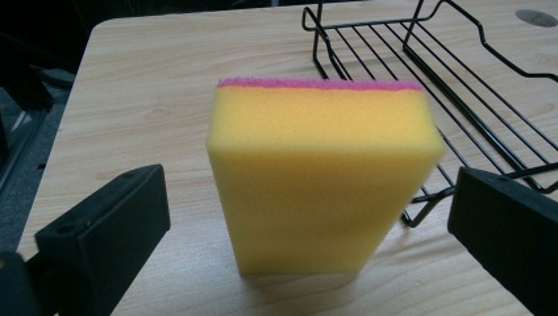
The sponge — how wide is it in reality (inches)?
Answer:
Maybe 2.7 inches.
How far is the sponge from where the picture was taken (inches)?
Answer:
Close to 3.2 inches.
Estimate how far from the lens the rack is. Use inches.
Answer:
Roughly 12.5 inches from the viewpoint.
